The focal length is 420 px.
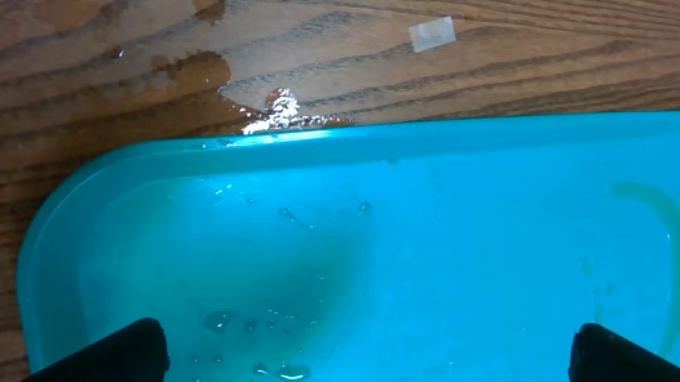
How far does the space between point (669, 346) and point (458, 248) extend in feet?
0.66

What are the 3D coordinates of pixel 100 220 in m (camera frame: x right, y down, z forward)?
(-0.089, 0.011, 0.162)

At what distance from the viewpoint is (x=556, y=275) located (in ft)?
0.78

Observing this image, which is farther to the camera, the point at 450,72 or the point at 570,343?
the point at 570,343

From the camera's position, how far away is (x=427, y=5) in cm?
20.0

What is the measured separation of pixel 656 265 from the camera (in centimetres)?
26.6

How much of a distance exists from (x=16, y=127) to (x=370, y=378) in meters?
0.18

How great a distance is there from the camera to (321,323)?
7.62 inches

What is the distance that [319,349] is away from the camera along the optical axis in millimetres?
195

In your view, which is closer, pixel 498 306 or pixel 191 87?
pixel 191 87

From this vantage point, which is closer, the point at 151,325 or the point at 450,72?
the point at 151,325

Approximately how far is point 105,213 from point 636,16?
30.8 centimetres

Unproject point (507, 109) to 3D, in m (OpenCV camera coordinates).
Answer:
(0.091, -0.044, 0.221)

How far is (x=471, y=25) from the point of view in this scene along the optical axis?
20.9cm

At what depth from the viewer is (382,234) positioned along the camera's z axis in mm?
200

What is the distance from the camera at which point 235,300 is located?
18.1 cm
